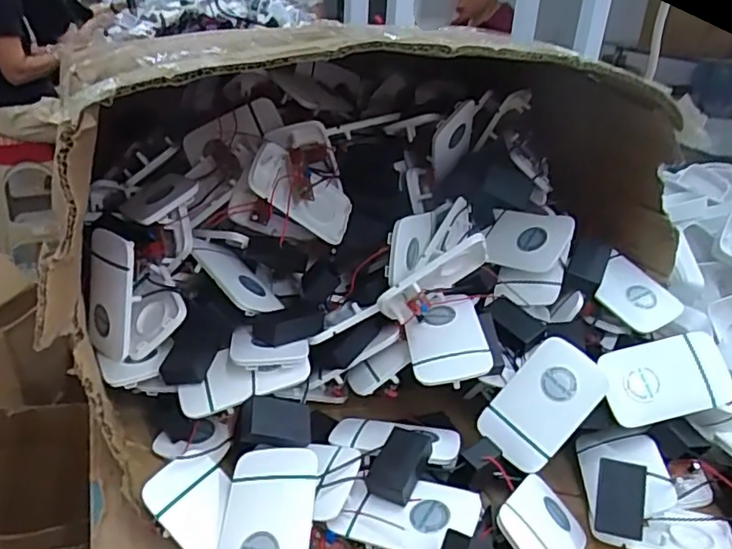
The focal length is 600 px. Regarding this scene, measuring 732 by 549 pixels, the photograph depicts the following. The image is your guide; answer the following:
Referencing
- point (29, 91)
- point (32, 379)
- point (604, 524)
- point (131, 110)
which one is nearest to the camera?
point (604, 524)

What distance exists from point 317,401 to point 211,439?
0.097 meters

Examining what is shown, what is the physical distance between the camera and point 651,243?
52.3 centimetres

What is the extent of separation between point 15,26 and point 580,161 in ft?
7.091

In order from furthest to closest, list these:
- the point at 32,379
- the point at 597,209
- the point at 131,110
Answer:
the point at 32,379 → the point at 131,110 → the point at 597,209

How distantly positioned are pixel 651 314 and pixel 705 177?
399mm

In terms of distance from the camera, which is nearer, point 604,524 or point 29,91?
point 604,524

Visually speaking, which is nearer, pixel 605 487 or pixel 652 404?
pixel 605 487

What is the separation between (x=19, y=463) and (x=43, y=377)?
202 millimetres

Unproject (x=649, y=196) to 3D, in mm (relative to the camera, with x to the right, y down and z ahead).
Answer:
(245, -68, 519)

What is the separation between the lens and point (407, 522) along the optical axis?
385mm

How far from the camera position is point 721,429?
49.7 centimetres

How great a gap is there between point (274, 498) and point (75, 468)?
3.267ft

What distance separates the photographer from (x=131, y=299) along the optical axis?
17.67 inches

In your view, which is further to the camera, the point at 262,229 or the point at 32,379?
the point at 32,379

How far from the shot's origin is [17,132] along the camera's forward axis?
227.5 cm

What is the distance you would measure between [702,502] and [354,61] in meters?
0.534

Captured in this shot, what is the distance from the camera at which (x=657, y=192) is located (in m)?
0.517

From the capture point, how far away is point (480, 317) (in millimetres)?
490

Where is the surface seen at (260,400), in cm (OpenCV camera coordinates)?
(-7.6, 9.0, 43.0)

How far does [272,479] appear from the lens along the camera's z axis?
389 mm

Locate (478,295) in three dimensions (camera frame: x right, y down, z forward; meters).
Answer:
(0.095, 0.018, 0.508)

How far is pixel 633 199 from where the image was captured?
0.527m
